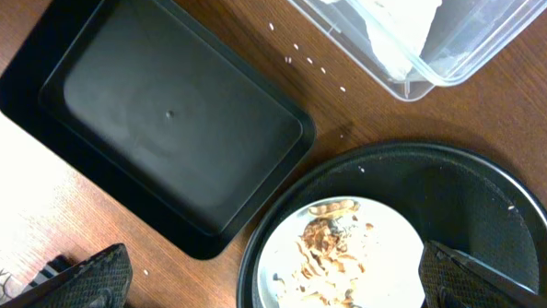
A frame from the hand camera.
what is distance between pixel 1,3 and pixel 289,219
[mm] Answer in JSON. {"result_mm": 380}
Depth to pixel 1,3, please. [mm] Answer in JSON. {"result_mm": 316}
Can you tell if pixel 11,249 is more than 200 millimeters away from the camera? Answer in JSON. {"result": true}
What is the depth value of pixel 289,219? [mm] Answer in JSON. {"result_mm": 323}
